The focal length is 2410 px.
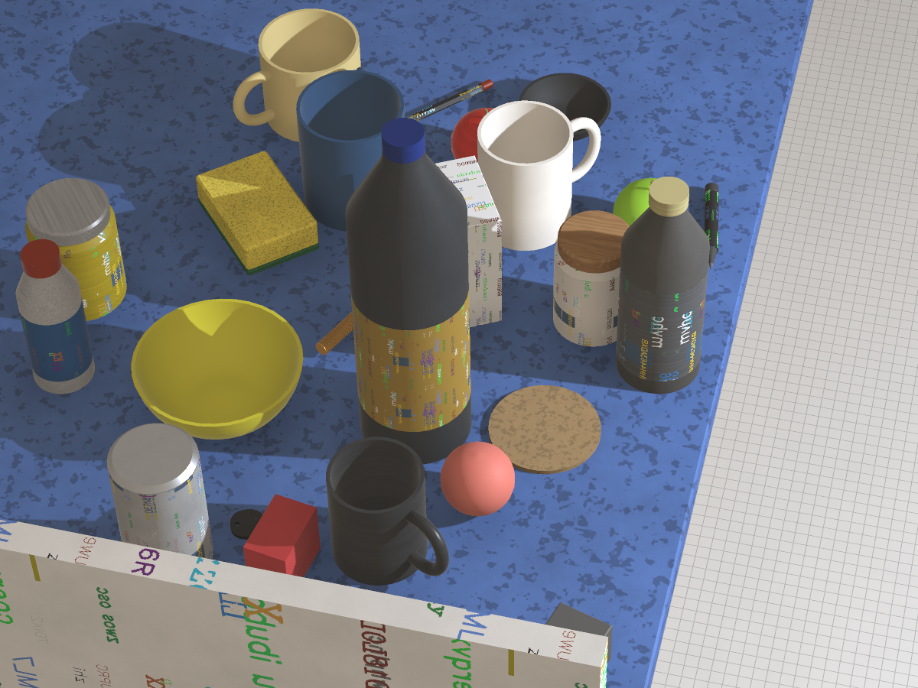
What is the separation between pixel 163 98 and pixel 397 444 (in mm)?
535

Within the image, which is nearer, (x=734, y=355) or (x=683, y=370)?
(x=683, y=370)

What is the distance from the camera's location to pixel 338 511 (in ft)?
5.754

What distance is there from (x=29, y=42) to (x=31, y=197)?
1.097 ft

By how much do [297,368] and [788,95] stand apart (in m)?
0.560

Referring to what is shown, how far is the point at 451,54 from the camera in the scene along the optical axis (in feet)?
7.229

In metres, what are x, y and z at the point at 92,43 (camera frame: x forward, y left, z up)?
(2.222, 0.338, 0.276)

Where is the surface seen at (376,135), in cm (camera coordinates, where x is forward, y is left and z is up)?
(198.0, 6.8, 17.1)

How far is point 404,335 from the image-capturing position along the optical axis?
1.767 meters

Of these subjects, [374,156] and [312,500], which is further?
[374,156]

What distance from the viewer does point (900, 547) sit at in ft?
8.955

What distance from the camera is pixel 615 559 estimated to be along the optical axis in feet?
5.950

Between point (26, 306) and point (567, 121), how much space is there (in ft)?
1.541

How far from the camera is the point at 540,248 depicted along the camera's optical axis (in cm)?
203.4

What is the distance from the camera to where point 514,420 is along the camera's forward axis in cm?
190.2

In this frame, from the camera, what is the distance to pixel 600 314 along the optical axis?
1.923 metres

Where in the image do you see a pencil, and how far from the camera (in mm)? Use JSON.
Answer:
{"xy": [452, 100], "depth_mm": 2152}

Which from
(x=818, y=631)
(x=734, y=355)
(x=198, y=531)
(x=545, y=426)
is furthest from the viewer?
(x=734, y=355)

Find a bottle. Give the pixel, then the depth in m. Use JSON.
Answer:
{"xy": [411, 298], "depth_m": 1.738}
